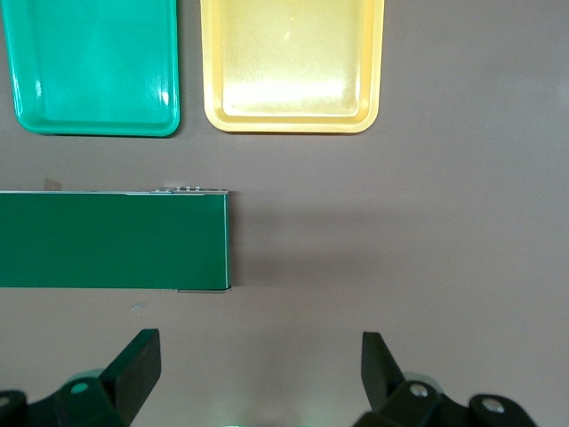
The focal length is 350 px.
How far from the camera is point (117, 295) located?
611mm

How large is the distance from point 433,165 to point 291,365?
0.44m

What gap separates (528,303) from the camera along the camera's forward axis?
2.014ft

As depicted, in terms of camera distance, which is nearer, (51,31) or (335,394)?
(51,31)

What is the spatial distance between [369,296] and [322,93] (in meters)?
0.35

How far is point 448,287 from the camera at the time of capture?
1.992 ft

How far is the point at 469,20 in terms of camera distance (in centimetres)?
52.1

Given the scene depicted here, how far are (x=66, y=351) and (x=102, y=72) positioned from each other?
1.649 feet

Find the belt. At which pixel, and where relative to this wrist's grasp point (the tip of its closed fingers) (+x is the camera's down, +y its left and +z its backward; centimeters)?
[111, 240], offset (-2.1, 25.4, -35.3)

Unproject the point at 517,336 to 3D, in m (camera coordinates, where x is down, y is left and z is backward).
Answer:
(0.224, -0.425, -0.627)

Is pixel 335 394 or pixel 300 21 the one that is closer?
pixel 300 21

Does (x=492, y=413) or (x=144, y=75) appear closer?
(x=492, y=413)

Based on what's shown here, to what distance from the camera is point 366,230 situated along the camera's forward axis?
1.924ft

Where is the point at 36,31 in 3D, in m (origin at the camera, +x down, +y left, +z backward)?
(-0.282, 0.384, -0.524)

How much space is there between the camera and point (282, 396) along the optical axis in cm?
65.2

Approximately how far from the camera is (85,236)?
0.52 m

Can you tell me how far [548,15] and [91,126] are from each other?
726mm

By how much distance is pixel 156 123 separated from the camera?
0.55 m
